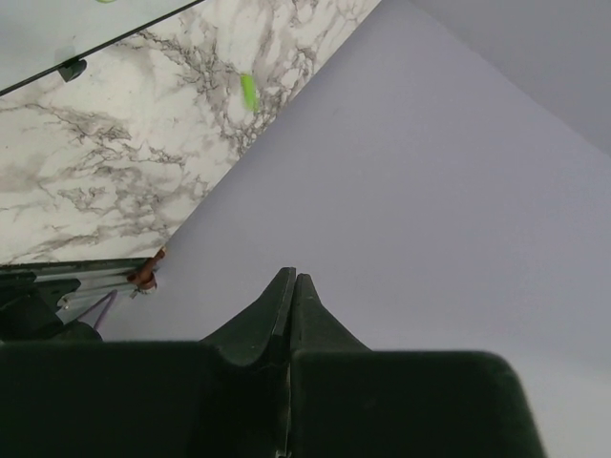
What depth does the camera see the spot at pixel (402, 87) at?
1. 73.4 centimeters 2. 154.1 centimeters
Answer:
1. 73.4 centimeters
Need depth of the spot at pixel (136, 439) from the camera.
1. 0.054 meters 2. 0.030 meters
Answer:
2. 0.030 meters
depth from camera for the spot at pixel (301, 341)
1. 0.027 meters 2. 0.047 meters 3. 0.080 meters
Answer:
3. 0.080 meters
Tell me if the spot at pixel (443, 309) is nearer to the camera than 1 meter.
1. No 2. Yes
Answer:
2. Yes
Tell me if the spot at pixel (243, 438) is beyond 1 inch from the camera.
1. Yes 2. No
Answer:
1. Yes
